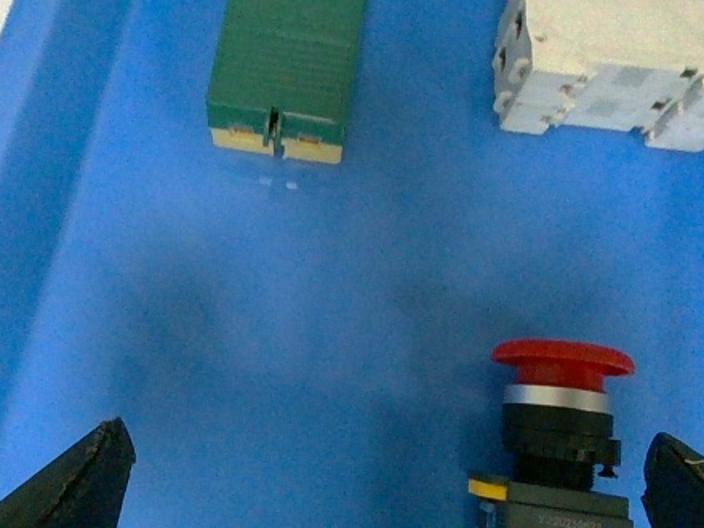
Question: The green-and-beige block at <290, 31> is how far from the camera?
Answer: 20.2 cm.

Question: How far is the blue tray at <290, 351> from me, looking through this camera?
Answer: 19.7 cm.

Question: Tell me the distance from the camera to the spot at <405, 288>.
Answer: 20.5 cm.

